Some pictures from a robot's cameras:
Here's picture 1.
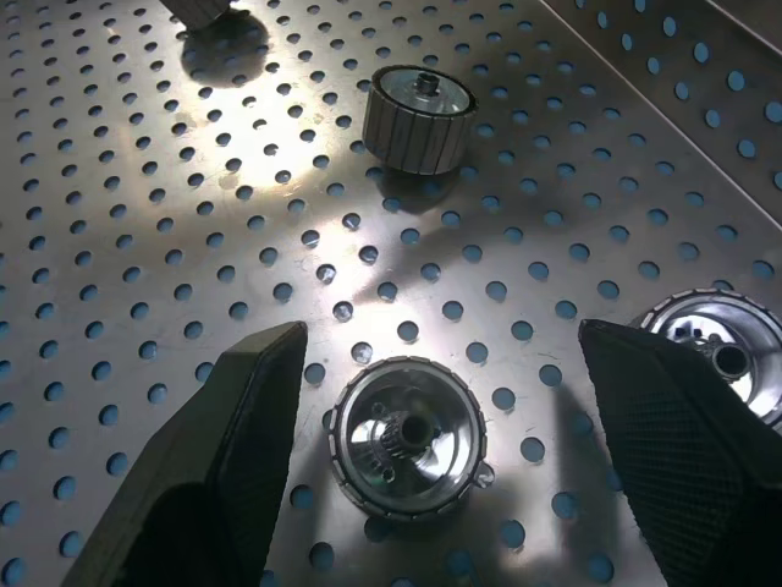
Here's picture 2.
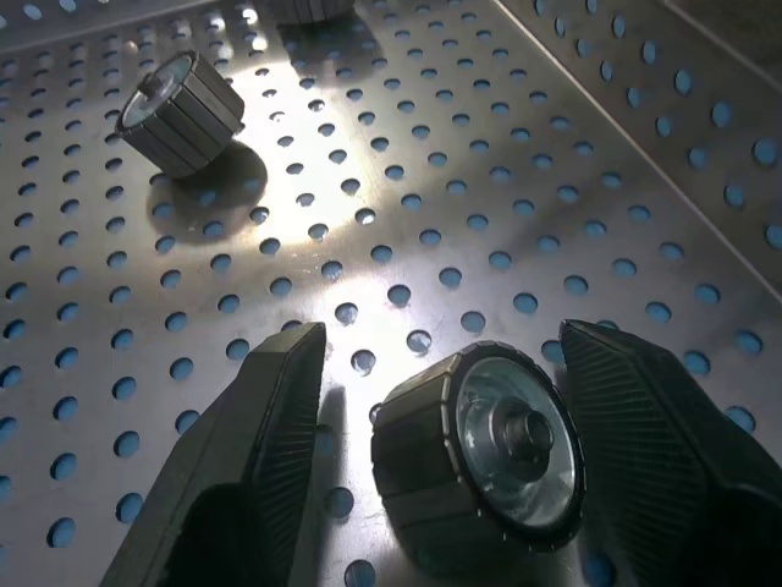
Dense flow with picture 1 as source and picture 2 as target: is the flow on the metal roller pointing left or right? left
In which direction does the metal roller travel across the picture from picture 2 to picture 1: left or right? right
